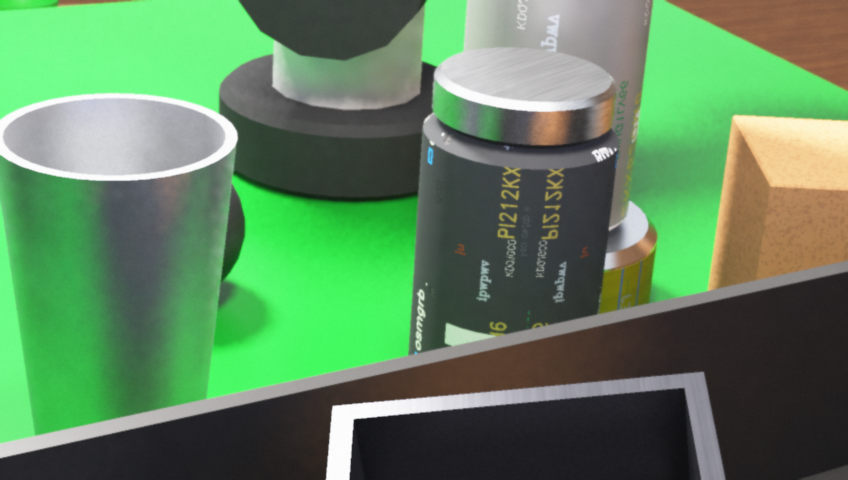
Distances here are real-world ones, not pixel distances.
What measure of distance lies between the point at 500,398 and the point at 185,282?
11.6cm

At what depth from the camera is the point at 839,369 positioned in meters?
0.518

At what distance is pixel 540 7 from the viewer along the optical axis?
0.567m

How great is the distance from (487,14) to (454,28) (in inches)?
15.17

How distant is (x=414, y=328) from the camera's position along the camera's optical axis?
0.556m

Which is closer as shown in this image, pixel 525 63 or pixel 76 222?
pixel 76 222

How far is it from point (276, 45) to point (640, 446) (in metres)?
0.385

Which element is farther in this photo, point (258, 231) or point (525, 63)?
point (258, 231)

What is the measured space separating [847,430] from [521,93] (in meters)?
0.150

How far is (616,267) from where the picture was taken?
60.0 centimetres

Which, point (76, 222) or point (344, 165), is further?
point (344, 165)

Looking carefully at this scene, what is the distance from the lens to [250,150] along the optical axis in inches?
28.41

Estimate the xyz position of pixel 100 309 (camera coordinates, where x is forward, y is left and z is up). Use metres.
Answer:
(0.457, 0.088, -0.019)

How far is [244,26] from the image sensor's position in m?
0.942

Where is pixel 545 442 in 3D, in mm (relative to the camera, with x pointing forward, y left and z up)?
(392, -29, -48)

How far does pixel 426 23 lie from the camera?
0.969 metres

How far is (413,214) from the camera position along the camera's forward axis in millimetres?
711

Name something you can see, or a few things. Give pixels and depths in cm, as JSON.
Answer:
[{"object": "jar", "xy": [512, 195], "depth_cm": 51.2}]
